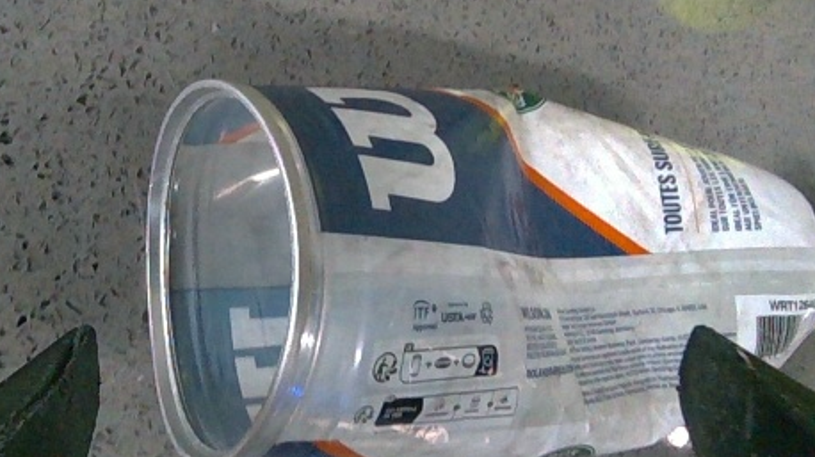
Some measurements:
Question: How far ahead along the tool axis is the can at 399,276 from the TCP? Use centimetres. A rough figure will do. Don't use digits.
Answer: Three centimetres

